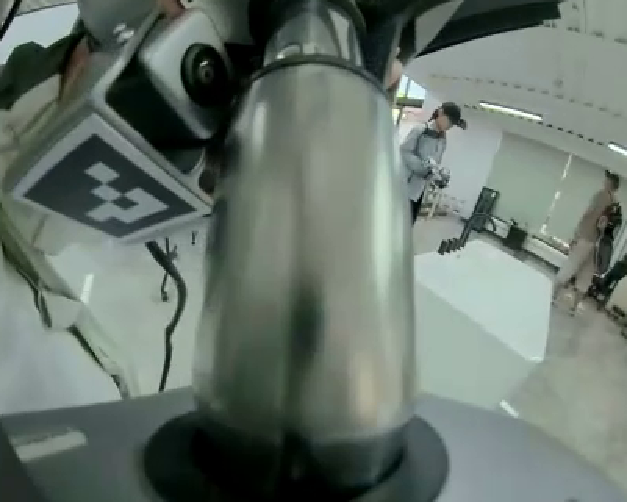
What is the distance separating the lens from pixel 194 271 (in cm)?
158.9

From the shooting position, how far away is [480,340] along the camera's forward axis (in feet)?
2.43

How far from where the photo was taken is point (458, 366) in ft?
2.67

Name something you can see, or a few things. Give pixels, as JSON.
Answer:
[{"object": "silver wand tube", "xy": [304, 241]}]

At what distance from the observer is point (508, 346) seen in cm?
65.7

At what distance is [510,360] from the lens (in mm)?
649

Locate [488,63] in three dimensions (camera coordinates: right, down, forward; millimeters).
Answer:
(2556, -2694, 2409)

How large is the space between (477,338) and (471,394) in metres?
0.26

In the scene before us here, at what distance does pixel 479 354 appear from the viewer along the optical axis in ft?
2.44

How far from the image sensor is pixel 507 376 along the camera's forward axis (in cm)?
65.6

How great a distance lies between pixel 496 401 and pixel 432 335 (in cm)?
37.2

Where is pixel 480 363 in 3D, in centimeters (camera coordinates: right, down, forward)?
(63.4, 42.4, 74.0)

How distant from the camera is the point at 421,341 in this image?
95.3 cm
